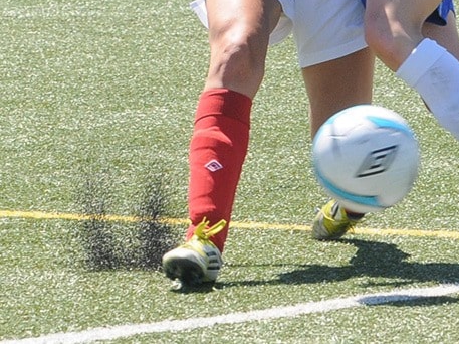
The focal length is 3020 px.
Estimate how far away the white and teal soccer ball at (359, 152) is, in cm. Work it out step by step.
Edges: (311, 158), (420, 158)
Physical span: about 27.3 cm
Span in pixels = 420 - 311 = 109 px
Depth = focal length * physical span / span in pixels = 3020 * 27.3 / 109 = 756.4 cm
